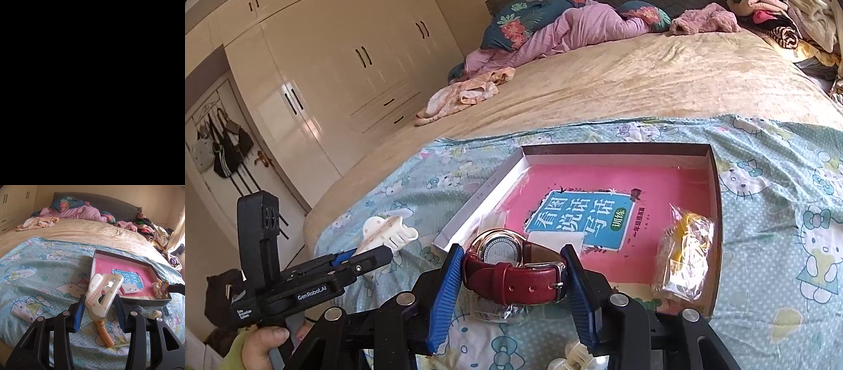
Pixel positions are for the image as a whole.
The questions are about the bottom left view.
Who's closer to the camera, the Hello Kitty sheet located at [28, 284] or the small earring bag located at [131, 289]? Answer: The Hello Kitty sheet, I think.
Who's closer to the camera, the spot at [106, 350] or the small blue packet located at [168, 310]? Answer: The spot at [106, 350], I think.
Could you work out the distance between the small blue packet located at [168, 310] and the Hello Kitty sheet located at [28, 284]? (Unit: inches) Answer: I'd say 17.9 in.
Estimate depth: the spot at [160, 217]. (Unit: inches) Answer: About 56.4 in.
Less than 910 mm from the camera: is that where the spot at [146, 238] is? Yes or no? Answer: no
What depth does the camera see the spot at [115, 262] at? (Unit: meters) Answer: Looks like 0.373 m.
